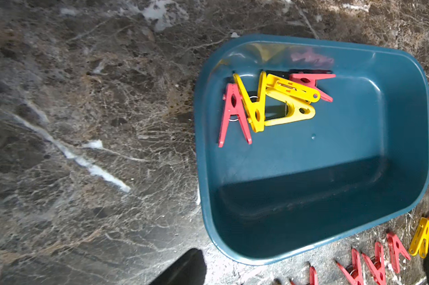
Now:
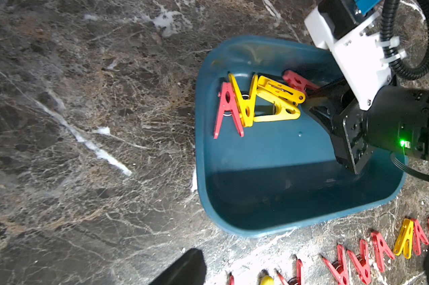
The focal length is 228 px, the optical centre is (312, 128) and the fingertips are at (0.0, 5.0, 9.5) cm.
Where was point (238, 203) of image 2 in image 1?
[248, 216]
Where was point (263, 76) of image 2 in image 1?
[271, 74]
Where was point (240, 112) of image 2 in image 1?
[249, 116]
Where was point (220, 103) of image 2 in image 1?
[225, 108]
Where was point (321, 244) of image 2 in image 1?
[335, 249]
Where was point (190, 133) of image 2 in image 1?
[192, 141]
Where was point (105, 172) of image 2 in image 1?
[101, 190]
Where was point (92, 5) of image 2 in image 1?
out of view
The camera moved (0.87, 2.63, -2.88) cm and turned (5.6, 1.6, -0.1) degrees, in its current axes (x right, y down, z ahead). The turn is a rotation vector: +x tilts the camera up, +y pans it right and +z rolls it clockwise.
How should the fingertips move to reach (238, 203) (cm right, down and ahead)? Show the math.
Match in image 1: (248, 216)
Lens distortion: small
Without the rotation = (248, 216) rotated by (-5.6, -1.6, 0.1) degrees = (238, 243)
Shift in y = 243 - 203 = 40 px
Pixels from centre = 243 - 128 = 115 px
Depth = (focal length · move down - pixels from centre · move ahead) / shift = (228 · 2.63 - 115 · (-2.88)) / 40 = (599.64 - (-331.2)) / 40 = 930.84 / 40 = 23.3 cm
Right of the camera ≈ -7.6 cm
Down from the camera ≈ 7.2 cm
From the fingertips = (right, down, depth) - fingertips = (-7.6, 7.2, 23.3) - (0.0, 5.0, 9.5) = (-7.6, 2.2, 13.8) cm
Is that point where the fingertips would close? no
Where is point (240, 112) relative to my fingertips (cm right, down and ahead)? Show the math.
Match in image 1: (249, 116)
Lens distortion: small
Without the rotation = (249, 116) rotated by (-5.6, -1.6, 0.1) degrees = (242, 138)
Shift in y = 138 - 112 = 26 px
Pixels from centre = 138 - 128 = 10 px
Depth = (focal length · move down - pixels from centre · move ahead) / shift = (228 · 2.63 - 10 · (-2.88)) / 26 = (599.64 - (-28.8)) / 26 = 628.44 / 26 = 24.2 cm
Right of the camera = (x - centre x) · depth / focal length = (240 - 312) · 24.2 / 228 = -7.6 cm
Down from the camera = (y - centre y) · depth / focal length = (112 - 128) · 24.2 / 228 = -1.7 cm
From the fingertips = (right, down, depth) - fingertips = (-7.6, -1.7, 24.2) - (0.0, 5.0, 9.5) = (-7.6, -6.7, 14.7) cm
Is that point where the fingertips would close? no
